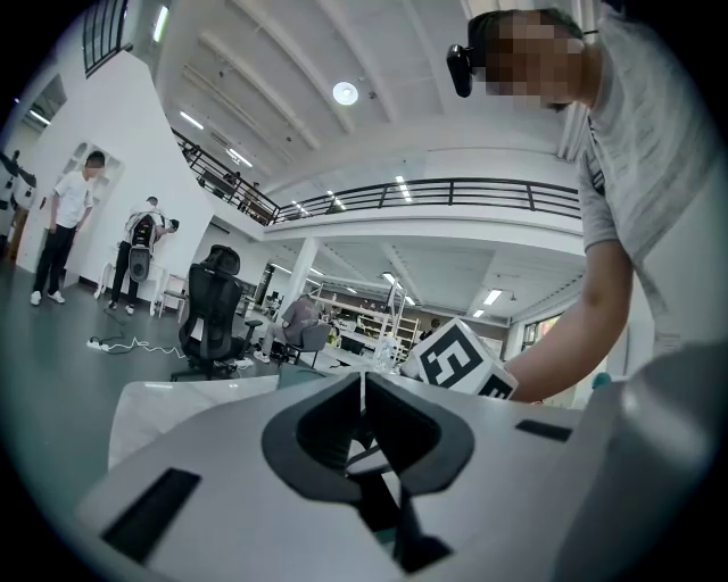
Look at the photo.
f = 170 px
range to the surface at x=265, y=275 (cm) ... 666
the surface at x=348, y=346 camera range (cm) ... 324
farther item, the surface at x=505, y=168 vs the surface at x=216, y=250 ... surface at x=505, y=168
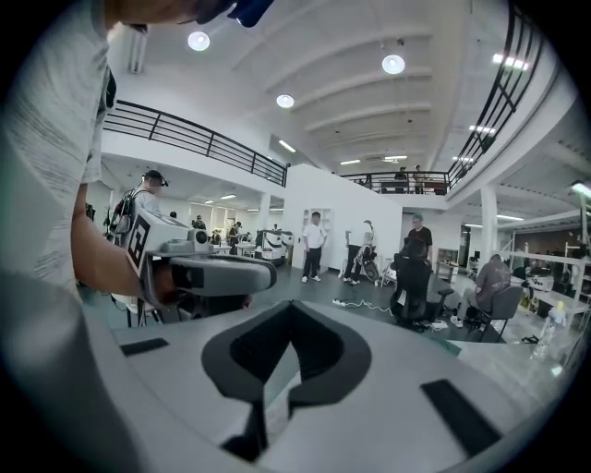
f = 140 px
range to the surface at x=294, y=144 (cm) ... 579
the surface at x=409, y=153 camera range (cm) ... 541
farther item, the surface at x=226, y=169 vs the surface at x=304, y=176 ... surface at x=304, y=176
